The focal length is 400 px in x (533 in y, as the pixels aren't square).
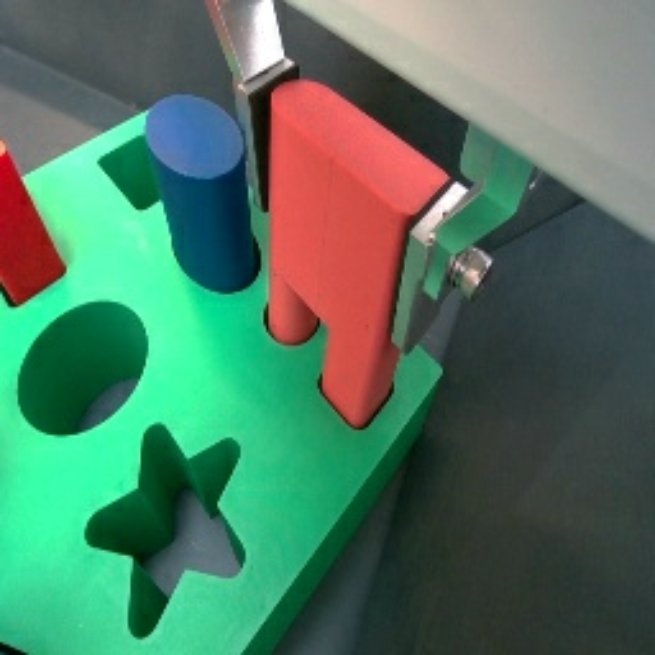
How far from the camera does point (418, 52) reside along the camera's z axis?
76 mm

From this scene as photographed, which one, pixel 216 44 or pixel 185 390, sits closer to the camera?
pixel 185 390

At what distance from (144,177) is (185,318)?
0.115m

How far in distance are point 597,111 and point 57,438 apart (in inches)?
7.10

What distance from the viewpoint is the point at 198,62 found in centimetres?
30.6

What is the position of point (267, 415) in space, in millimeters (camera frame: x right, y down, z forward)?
(-21, 27, 161)

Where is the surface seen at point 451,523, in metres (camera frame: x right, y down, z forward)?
(0.055, 0.061, 0.166)

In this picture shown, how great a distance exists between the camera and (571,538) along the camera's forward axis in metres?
0.129

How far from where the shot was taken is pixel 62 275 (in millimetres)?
190

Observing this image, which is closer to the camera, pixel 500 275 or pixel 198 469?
pixel 198 469

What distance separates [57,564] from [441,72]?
0.157 meters

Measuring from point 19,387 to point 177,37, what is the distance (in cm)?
23.4

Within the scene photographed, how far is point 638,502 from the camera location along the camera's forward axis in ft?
0.398

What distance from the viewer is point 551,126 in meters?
0.067

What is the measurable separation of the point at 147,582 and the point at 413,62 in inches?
5.99

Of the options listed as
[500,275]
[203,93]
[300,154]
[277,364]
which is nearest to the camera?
[300,154]

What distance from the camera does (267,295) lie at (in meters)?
0.191

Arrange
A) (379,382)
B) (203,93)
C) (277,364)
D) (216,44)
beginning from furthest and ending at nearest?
(203,93) → (216,44) → (277,364) → (379,382)

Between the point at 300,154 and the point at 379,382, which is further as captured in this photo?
the point at 379,382

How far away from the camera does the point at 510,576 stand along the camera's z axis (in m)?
0.136

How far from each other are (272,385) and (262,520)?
0.043 meters

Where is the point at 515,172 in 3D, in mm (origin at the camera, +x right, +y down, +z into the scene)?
(44, -26, 90)

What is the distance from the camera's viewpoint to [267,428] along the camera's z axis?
0.520 ft
